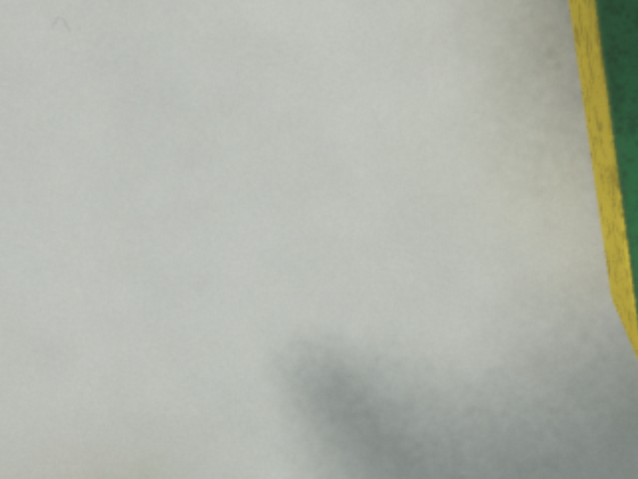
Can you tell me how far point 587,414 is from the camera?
0.635 feet

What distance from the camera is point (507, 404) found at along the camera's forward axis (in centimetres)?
19.4

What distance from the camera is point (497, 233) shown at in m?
0.182

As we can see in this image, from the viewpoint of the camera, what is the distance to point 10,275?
0.634 ft
